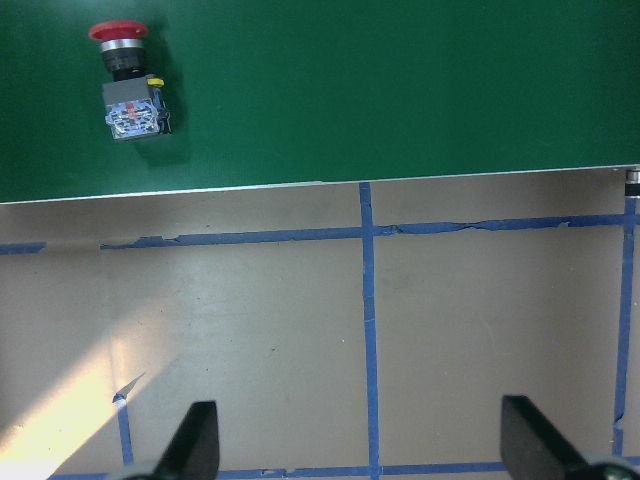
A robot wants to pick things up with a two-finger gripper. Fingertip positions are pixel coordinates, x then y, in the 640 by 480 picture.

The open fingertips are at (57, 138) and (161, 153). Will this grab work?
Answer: No

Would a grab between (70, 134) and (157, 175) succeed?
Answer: No

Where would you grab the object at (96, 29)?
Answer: [[96, 90], [179, 76]]

